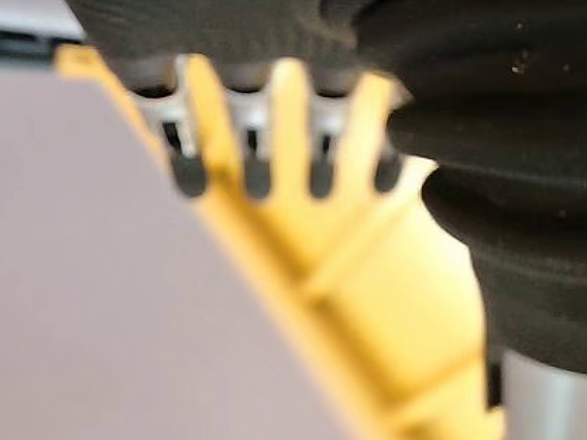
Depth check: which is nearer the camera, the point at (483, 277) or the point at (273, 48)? point at (483, 277)
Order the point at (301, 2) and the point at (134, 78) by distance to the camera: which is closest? point at (301, 2)
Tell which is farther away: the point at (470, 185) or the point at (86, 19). point at (86, 19)
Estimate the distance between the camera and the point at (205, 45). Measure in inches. 3.9
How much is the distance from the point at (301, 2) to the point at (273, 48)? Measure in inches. 1.0
